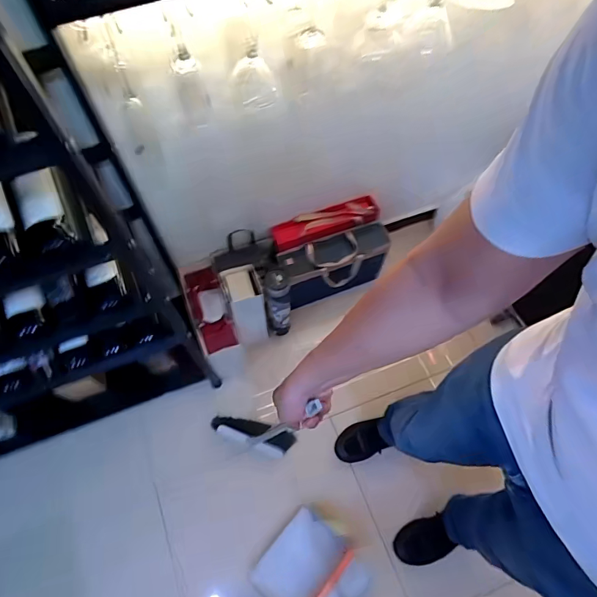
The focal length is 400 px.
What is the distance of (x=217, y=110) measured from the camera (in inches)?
31.90

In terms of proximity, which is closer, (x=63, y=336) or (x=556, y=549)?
(x=556, y=549)

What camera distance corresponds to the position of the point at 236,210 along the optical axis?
47.08 inches

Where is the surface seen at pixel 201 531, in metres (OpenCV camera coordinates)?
(-0.310, 0.737, 1.232)

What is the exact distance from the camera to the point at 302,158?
109.4 centimetres

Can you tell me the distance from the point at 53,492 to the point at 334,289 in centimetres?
117.4

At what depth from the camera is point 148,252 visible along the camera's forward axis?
3.845 ft

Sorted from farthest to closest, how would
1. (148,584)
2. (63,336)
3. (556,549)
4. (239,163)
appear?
(148,584) > (239,163) > (63,336) > (556,549)

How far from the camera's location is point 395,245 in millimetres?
1732

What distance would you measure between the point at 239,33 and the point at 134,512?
1409 mm

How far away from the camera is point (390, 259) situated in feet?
5.588

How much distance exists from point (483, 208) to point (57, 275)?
0.599 meters

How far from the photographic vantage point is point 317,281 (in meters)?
1.388

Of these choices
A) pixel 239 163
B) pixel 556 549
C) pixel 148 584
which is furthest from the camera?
pixel 148 584

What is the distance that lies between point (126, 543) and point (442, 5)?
1667mm

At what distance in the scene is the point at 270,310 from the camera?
1.301 metres

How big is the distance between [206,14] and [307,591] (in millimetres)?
1306

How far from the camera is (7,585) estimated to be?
1.129m

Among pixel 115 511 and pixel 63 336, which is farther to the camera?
pixel 115 511

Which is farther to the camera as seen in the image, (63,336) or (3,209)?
(63,336)

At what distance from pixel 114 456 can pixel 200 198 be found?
3.027ft

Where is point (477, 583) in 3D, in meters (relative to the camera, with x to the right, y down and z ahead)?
(0.499, 0.798, 1.131)

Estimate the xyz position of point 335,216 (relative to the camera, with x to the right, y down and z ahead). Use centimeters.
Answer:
(12.5, -28.6, 138.0)
